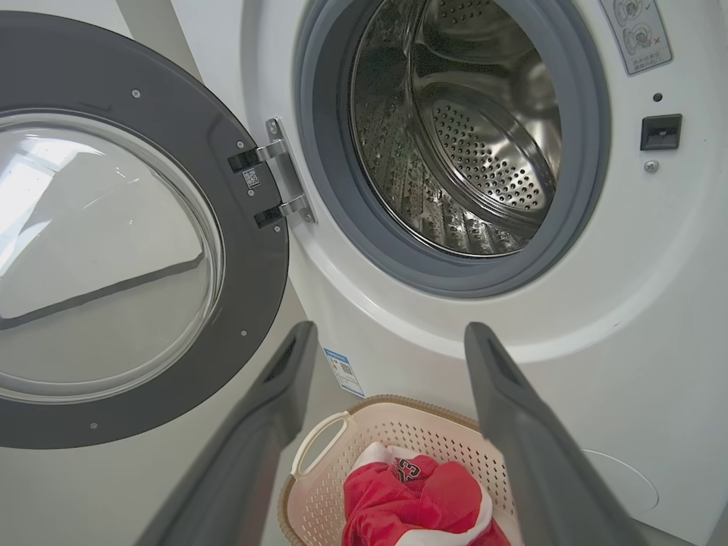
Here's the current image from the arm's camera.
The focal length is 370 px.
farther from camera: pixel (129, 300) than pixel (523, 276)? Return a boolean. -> true
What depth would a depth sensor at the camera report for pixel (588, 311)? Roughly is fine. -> 318 millimetres
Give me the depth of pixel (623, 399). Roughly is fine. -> 320 millimetres
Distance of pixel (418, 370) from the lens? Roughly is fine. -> 510 millimetres
